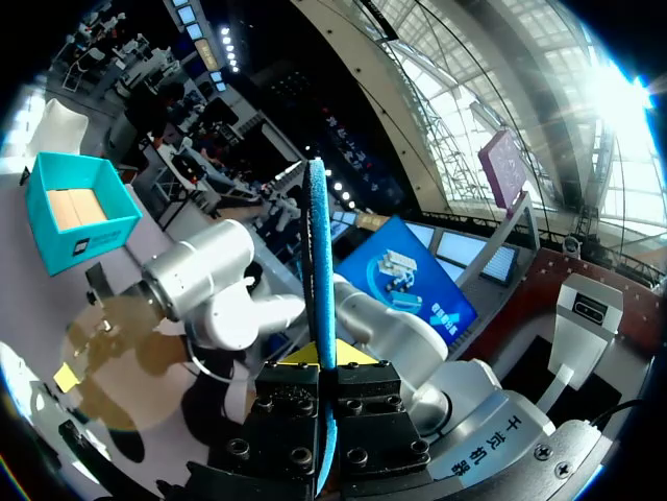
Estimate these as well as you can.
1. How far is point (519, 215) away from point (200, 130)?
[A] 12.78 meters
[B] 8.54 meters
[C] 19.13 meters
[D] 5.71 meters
D
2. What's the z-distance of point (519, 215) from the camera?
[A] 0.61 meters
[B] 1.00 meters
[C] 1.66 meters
C
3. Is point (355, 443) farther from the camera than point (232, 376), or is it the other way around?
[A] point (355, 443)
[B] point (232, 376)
B
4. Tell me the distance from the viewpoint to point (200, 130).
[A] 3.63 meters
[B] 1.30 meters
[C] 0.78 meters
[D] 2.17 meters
A
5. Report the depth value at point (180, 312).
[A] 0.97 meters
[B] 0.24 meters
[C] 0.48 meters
B
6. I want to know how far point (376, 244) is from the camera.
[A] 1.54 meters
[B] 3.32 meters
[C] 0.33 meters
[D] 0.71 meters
A
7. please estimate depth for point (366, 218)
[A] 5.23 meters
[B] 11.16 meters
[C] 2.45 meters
A
